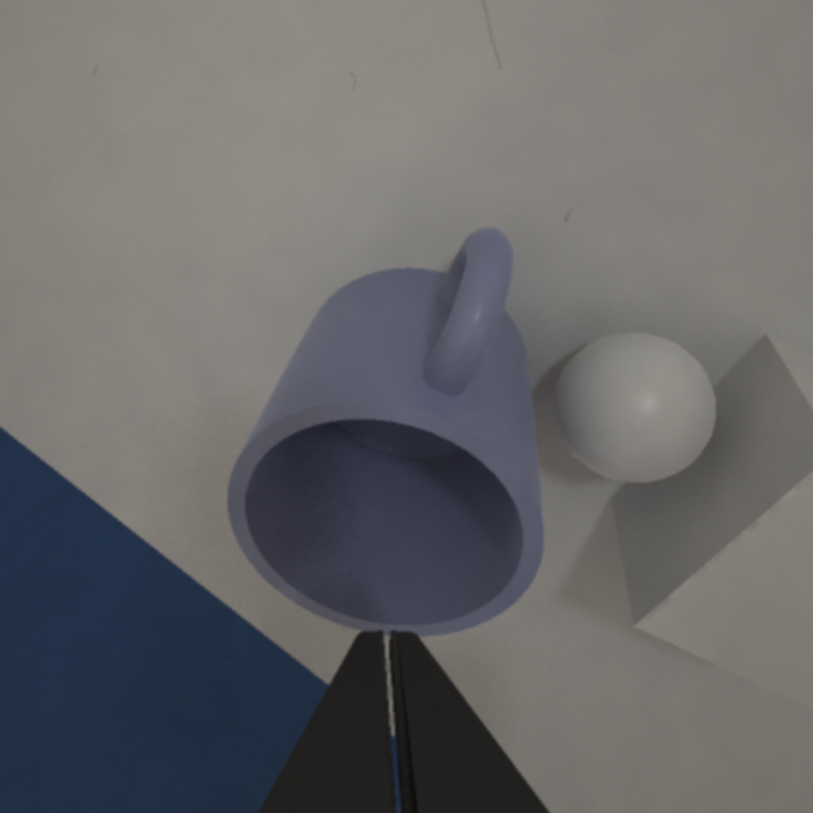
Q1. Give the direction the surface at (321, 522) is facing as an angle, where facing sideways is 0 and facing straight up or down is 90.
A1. ~1°

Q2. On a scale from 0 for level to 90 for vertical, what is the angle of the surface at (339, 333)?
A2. ~88°

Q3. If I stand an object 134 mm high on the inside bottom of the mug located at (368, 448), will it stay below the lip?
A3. no

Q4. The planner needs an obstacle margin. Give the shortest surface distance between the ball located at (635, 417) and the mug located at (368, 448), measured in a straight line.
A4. ~6 mm

